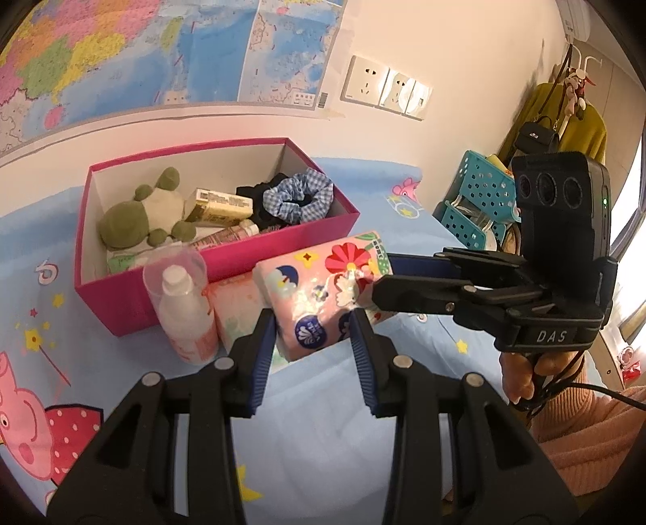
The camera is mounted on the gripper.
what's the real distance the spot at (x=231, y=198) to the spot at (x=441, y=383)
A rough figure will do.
27 centimetres or so.
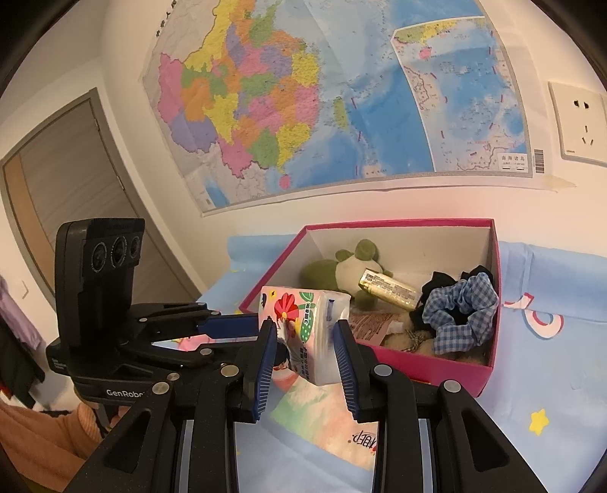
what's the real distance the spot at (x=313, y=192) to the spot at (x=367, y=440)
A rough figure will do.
37 centimetres or so.
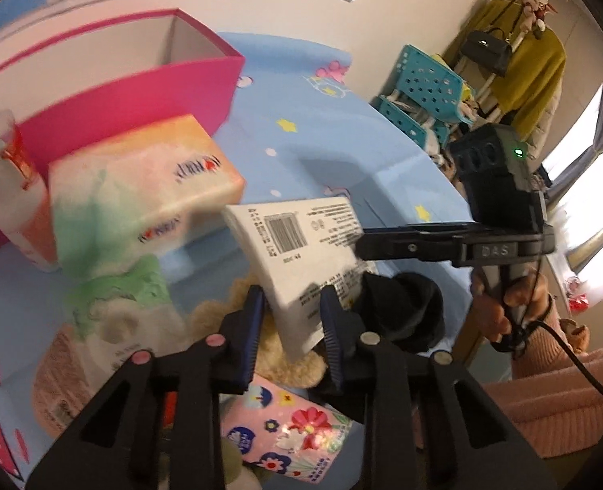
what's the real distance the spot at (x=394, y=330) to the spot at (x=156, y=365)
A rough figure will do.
12 centimetres or so.
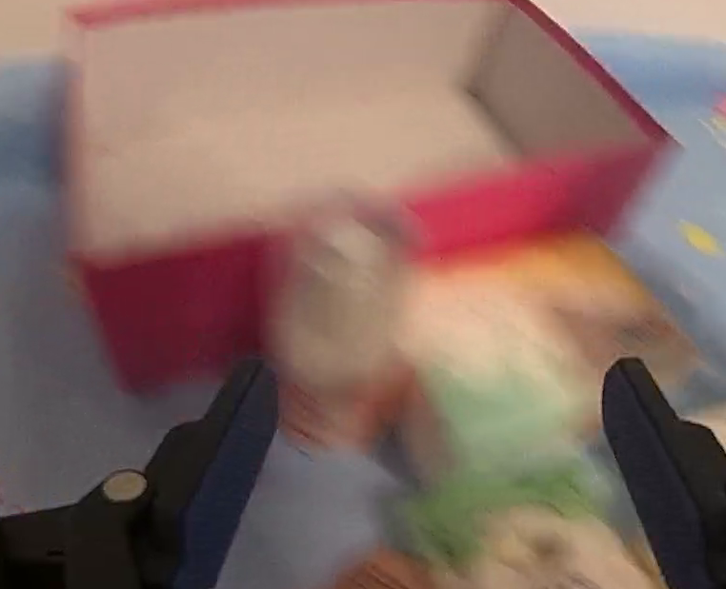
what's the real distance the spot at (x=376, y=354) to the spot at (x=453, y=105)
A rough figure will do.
27 centimetres or so.
